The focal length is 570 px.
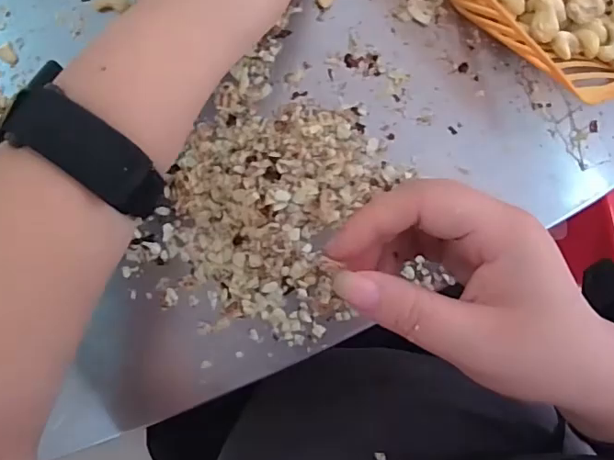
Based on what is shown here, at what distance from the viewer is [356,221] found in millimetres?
206

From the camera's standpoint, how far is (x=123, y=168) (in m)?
0.188

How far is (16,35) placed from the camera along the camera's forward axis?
0.292 meters

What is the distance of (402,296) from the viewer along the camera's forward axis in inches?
7.79

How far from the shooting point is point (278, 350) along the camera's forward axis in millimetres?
296

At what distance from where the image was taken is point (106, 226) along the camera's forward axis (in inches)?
7.71

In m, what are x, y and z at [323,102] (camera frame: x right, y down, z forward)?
(0.009, -0.066, 0.291)

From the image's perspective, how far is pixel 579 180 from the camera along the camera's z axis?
0.968 ft

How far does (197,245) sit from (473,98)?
167 mm

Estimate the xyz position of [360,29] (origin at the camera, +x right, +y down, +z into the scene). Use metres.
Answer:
(0.029, -0.108, 0.291)

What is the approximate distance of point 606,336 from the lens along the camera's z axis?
203 mm

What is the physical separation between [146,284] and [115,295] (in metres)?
0.021

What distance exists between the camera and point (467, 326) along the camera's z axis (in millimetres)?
194

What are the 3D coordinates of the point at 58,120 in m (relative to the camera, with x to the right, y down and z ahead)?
(-0.088, -0.037, 0.183)
